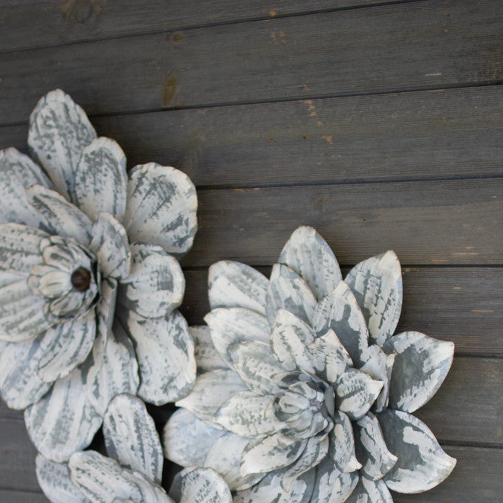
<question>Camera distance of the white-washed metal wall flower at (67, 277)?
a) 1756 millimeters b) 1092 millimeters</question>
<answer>a</answer>
